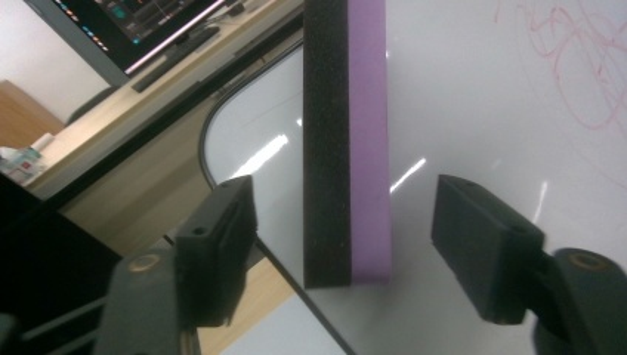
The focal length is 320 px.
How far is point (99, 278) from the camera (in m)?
0.954
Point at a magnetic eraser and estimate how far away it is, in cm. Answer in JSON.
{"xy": [345, 93], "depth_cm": 10.5}
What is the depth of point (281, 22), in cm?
103.0
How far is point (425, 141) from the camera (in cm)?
15.6
